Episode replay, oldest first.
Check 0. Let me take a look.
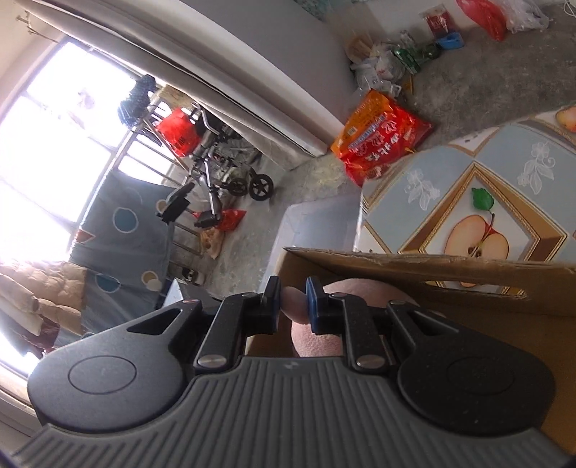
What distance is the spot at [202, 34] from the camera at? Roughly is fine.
1.0 meters
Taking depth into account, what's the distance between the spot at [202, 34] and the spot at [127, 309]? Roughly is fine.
1.9 meters
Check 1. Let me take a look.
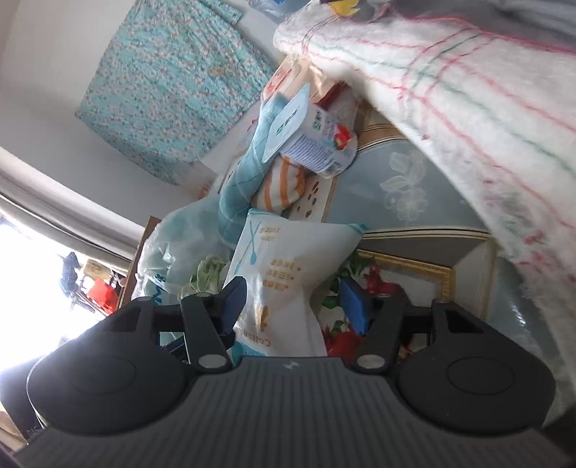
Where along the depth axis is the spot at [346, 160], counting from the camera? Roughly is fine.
0.2 meters
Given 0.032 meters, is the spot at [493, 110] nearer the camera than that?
no
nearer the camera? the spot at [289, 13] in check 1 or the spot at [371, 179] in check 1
the spot at [371, 179] in check 1
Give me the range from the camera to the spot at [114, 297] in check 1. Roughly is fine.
1.9 meters
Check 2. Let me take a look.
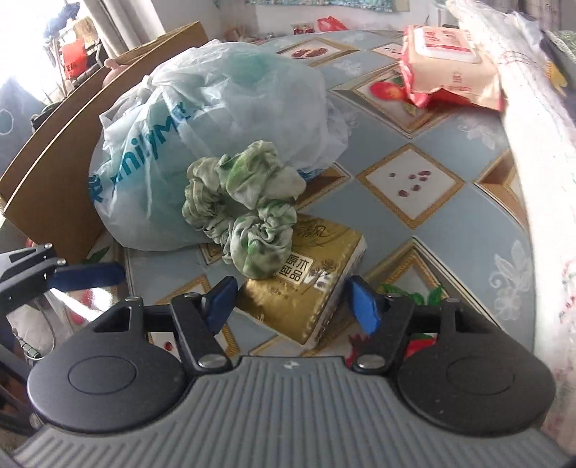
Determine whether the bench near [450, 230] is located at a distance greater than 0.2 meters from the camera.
no
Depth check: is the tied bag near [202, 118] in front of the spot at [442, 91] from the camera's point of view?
yes
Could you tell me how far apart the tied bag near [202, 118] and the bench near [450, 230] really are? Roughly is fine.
0.2 meters
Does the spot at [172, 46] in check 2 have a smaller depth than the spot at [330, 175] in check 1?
no
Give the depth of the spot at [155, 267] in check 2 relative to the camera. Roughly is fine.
0.2 meters
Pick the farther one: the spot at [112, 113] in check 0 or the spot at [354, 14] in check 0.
the spot at [112, 113] in check 0
